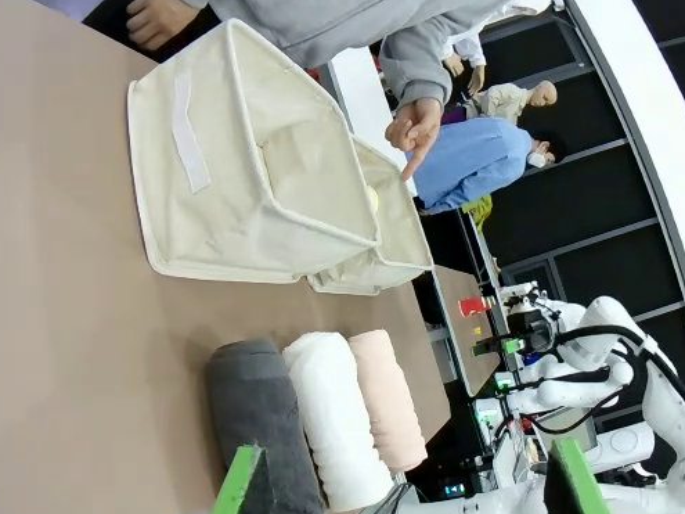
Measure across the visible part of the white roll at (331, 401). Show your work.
True size ≈ 20.7 cm
Edges: (310, 332), (363, 506)
Size in pixels = sqrt((363 - 310)^2 + (506 - 332)^2) = 182 px
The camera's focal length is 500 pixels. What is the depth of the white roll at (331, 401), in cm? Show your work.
Depth = focal length * true size / size in pixels = 500 * 20.7 / 182 = 56.9 cm
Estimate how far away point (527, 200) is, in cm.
448.6
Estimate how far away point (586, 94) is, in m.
4.227
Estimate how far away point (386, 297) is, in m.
1.024
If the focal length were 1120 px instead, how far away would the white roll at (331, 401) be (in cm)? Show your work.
Depth = focal length * true size / size in pixels = 1120 * 20.7 / 182 = 127.4 cm
